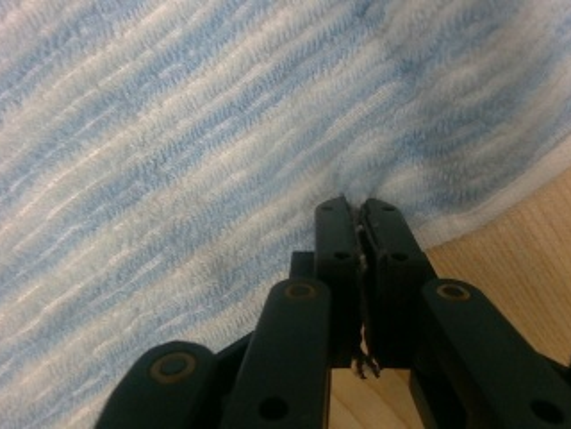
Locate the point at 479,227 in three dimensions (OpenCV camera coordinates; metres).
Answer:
(0.056, 0.004, 0.109)

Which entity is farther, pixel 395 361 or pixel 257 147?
pixel 257 147

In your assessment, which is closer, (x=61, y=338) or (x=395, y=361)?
(x=395, y=361)

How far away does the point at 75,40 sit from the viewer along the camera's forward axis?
0.10 m

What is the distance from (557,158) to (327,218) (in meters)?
0.07

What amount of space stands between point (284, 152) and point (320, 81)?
0.84 inches

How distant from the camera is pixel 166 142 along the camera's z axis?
108mm

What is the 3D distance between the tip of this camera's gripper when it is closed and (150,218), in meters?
0.06

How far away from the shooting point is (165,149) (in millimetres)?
108

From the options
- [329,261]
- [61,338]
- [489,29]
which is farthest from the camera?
[61,338]

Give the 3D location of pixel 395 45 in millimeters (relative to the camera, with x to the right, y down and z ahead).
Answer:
(29, -44, 100)

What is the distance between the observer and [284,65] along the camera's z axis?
0.10 meters

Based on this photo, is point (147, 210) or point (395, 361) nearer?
point (395, 361)

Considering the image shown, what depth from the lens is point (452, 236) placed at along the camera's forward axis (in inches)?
4.15

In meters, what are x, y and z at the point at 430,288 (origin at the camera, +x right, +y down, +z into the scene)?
(0.027, 0.014, 0.071)

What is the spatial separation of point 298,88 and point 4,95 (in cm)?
7.7

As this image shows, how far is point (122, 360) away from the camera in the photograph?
0.12 metres

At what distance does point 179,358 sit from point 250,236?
5.5 centimetres

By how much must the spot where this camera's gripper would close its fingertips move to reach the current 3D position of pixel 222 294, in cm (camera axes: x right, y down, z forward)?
(-3.6, 1.7, 0.5)

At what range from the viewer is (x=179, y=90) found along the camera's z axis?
0.10 metres

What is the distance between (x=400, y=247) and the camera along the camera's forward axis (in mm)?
77

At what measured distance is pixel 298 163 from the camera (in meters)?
0.11

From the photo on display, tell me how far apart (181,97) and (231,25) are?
2.3cm

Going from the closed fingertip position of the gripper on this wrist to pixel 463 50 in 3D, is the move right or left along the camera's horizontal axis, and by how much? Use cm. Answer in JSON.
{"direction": "right", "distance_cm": 3.0}

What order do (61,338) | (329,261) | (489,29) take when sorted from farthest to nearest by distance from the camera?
(61,338)
(489,29)
(329,261)

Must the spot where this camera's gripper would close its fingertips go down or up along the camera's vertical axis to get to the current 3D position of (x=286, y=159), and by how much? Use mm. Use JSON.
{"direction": "up", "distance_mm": 21}

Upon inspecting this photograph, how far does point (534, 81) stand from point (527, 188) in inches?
1.16
